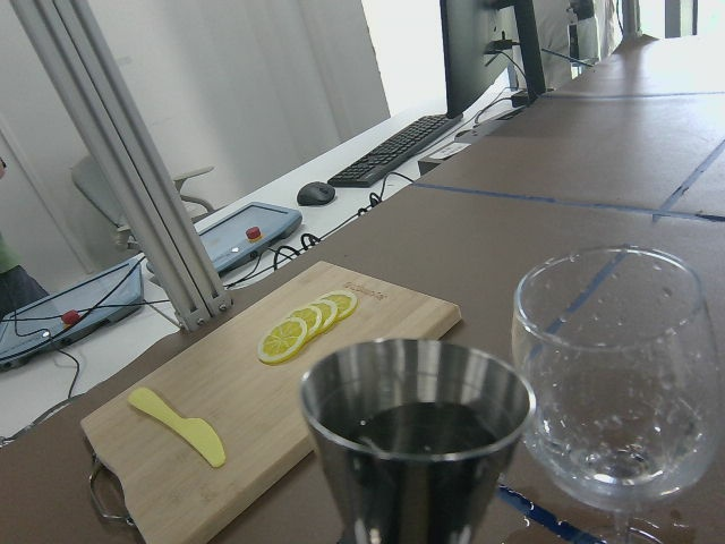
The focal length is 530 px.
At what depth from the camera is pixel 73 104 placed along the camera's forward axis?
0.526m

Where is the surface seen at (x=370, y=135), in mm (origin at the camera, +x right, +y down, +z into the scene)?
(24, -428, 1616)

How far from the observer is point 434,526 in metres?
0.170

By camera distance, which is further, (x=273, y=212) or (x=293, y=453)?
(x=273, y=212)

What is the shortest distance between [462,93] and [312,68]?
1760mm

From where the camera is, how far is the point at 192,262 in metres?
0.637

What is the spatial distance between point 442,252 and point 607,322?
44.0 centimetres

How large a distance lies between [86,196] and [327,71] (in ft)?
4.110

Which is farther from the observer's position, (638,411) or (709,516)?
(709,516)

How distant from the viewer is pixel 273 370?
1.695 ft

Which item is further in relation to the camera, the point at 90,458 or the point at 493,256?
the point at 493,256

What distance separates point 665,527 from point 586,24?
121.6cm

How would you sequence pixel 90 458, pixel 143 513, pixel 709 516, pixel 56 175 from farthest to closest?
pixel 56 175 → pixel 90 458 → pixel 143 513 → pixel 709 516

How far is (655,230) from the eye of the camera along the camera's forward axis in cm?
56.1

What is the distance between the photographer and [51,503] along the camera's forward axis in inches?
18.53

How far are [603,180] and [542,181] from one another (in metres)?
0.082

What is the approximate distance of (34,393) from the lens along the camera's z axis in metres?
0.856

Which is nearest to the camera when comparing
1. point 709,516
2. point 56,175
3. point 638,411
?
point 638,411

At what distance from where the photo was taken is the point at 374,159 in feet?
4.426

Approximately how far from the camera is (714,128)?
0.730 m

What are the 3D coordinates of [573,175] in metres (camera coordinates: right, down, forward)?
(0.292, -0.139, 0.730)

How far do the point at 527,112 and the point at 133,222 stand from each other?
770mm

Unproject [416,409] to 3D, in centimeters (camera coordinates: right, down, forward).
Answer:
(2.1, 5.3, 20.8)
